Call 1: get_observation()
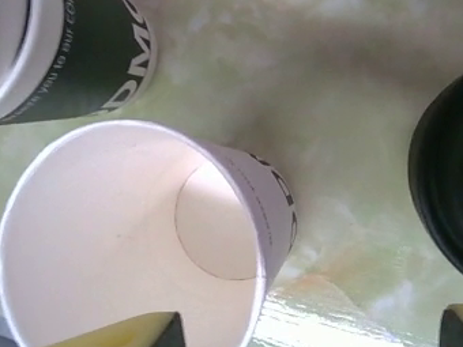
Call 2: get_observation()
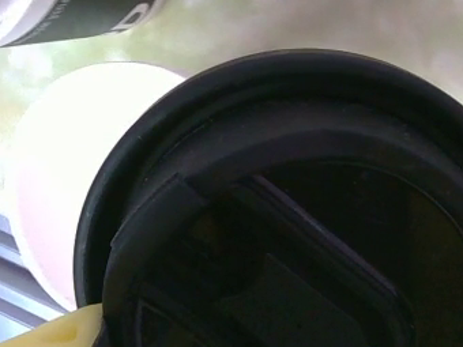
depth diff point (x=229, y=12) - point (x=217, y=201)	177 millimetres
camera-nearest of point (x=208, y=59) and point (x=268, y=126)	point (x=268, y=126)
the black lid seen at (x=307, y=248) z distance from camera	83 millimetres
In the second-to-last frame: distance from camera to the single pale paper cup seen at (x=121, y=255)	233 millimetres
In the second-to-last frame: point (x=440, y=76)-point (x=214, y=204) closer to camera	point (x=440, y=76)
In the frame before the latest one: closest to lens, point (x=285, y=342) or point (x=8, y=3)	point (x=8, y=3)
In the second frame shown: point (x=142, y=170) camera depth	97 millimetres
